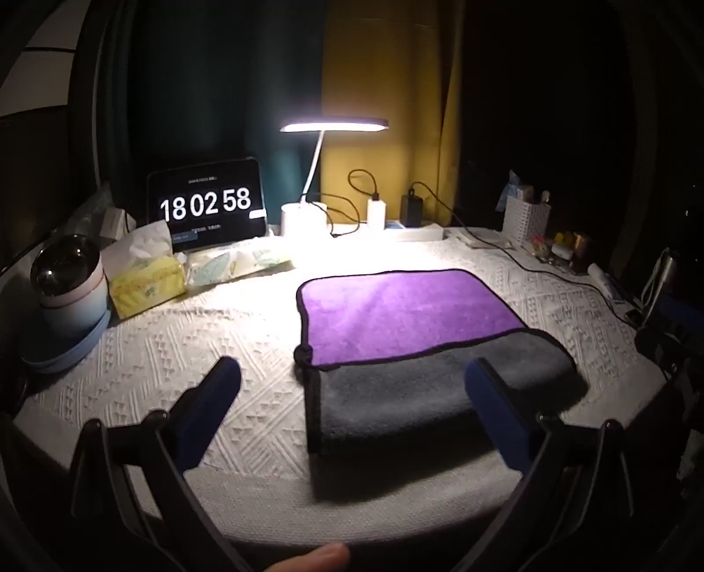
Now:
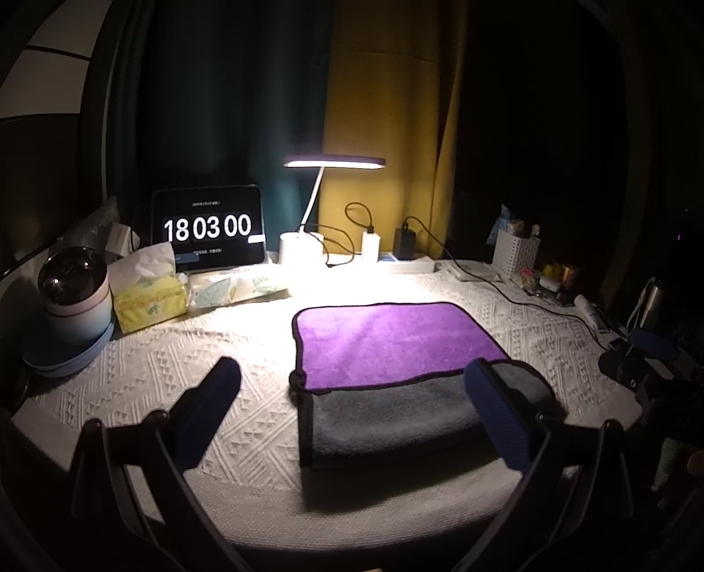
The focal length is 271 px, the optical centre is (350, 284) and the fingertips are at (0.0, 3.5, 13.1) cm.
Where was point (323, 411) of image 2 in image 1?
[332, 388]
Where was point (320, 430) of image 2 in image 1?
[328, 411]
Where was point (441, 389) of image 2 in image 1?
[459, 360]
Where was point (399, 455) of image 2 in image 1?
[416, 436]
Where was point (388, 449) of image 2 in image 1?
[404, 430]
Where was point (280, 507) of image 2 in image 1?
[287, 499]
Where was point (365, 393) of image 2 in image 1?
[377, 367]
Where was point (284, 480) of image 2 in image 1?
[291, 468]
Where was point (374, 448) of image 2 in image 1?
[389, 429]
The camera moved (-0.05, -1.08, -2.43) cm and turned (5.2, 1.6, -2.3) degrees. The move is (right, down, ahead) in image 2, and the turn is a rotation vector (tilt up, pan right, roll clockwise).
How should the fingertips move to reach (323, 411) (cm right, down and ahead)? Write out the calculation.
Same point in image 1: (332, 388)
Lens distortion: small
Corrected for the turn = (332, 388) rotated by (-5.2, -1.6, 2.3) degrees = (319, 417)
Disparity in y = 417 - 411 = 6 px, too small to triangulate
Depth ≈ 24.1 cm
Right of the camera ≈ -2.6 cm
Down from the camera ≈ 12.3 cm
From the fingertips = (right, down, depth) - fingertips = (-2.6, 12.3, 24.1) - (0.0, 3.5, 13.1) = (-2.6, 8.8, 11.0) cm
Between the fingers? no
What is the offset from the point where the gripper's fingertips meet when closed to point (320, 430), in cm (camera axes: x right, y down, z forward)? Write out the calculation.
Same point in image 1: (328, 411)
Lens distortion: too large to triangulate
Depth ≈ 20.3 cm
Right of the camera ≈ -2.5 cm
Down from the camera ≈ 12.3 cm
From the fingertips = (right, down, depth) - fingertips = (-2.5, 12.3, 20.3) - (0.0, 3.5, 13.1) = (-2.5, 8.8, 7.2) cm
Between the fingers? no
